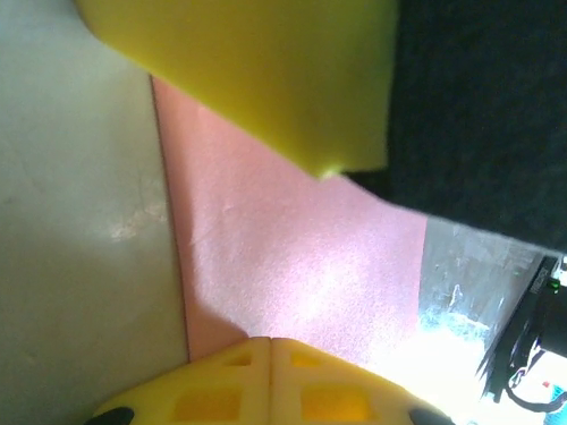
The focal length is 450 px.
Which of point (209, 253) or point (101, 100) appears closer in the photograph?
point (101, 100)

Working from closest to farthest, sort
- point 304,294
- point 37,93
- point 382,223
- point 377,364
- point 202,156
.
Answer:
point 37,93
point 202,156
point 304,294
point 382,223
point 377,364

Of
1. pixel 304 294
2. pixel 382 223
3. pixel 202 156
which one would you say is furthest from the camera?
pixel 382 223

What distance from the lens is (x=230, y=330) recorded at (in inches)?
3.40

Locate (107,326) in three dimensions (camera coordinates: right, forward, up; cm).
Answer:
(-2.6, 6.4, -1.7)

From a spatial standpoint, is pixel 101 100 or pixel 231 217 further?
pixel 231 217

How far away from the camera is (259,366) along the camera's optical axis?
0.256 feet

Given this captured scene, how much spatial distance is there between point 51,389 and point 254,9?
0.185 ft

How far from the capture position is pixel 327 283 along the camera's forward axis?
11.1 cm

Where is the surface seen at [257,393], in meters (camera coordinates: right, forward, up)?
(-0.004, 0.069, -0.028)

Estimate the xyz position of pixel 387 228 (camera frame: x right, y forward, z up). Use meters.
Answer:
(0.030, 0.130, -0.004)

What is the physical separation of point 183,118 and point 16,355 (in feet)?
0.12

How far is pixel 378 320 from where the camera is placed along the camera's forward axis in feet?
0.47

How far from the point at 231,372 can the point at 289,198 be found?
34 millimetres

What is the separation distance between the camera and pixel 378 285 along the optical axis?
0.14 m

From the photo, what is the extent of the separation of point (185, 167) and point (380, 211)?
0.07m

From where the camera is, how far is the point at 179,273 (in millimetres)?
73

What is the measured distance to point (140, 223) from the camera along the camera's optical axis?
6.4 centimetres

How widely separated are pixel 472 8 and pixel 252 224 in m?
0.06

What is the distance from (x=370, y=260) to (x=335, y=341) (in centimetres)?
2.4

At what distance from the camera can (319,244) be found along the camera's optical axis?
0.338 feet

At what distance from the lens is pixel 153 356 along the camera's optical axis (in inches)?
2.87

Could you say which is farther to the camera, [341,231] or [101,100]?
[341,231]
